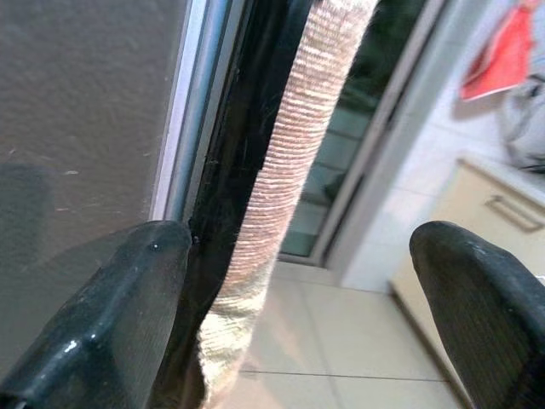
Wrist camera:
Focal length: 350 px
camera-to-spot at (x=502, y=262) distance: 70 mm
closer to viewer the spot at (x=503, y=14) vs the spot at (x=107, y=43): the spot at (x=107, y=43)
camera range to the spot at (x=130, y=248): 76 mm
